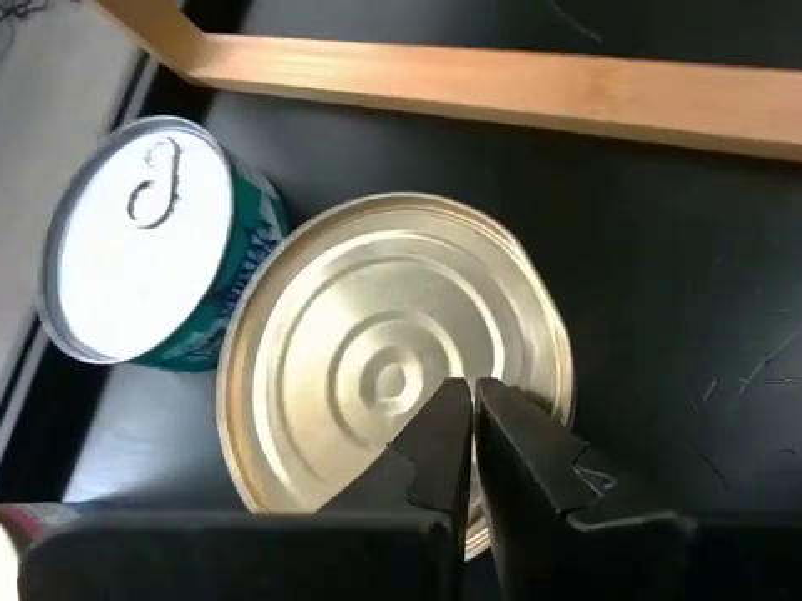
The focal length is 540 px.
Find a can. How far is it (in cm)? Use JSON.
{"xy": [396, 299], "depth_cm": 12.2}
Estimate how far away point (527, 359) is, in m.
0.11
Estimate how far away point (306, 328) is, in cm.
12.5
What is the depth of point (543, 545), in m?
0.06
